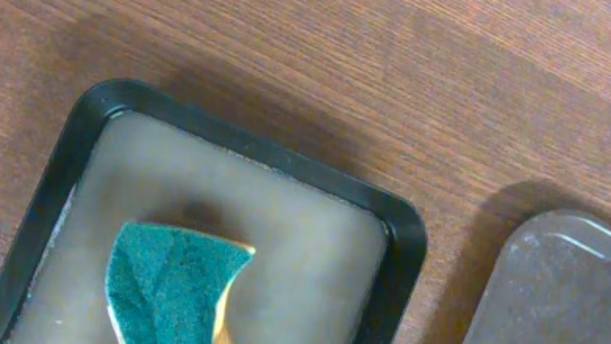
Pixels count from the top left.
Would you say the point at x=357, y=238 is behind the point at x=172, y=235, depth-wise, from the camera's view? Yes or no? Answer: Yes
What's the distance from my viewpoint to the point at x=225, y=125? [millimetres] A rough figure will do. Answer: 251
Estimate the distance that separates the point at x=141, y=254 and the point at x=347, y=163. [millimetres] A rough figure will do. Answer: 130
I want to know how far the point at x=141, y=254 is from the camera. [millimetres] A rough figure will do. Answer: 241
What distance separates the point at x=347, y=163 from the camera? [millimetres] A rough figure will do. Answer: 304
how far apart the point at x=357, y=238 and the point at x=172, y=235
[millimetres] A rough figure will do. Answer: 108
Estimate the camera's range to the point at x=174, y=319. [millimetres] A rough figure will do. Answer: 242
Tell me the distance between the point at x=225, y=125 and the point at x=174, y=319. [millimetres] A rough figure will do. Answer: 99
